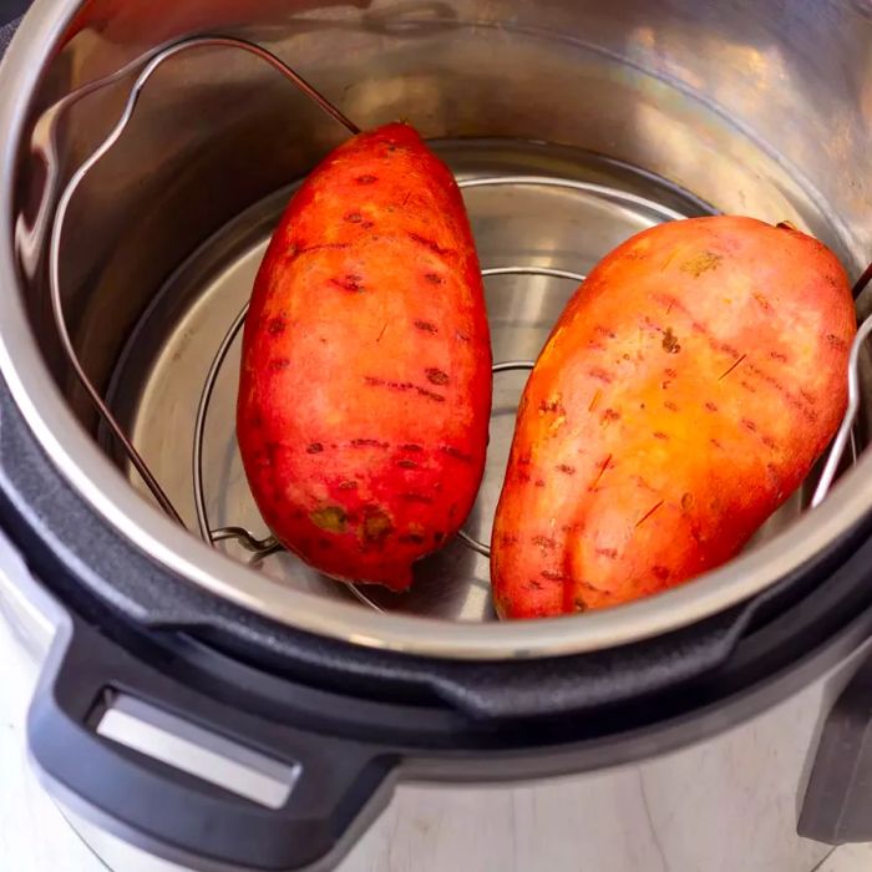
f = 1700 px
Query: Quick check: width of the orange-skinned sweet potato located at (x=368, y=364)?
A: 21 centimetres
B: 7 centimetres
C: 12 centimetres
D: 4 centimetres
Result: B
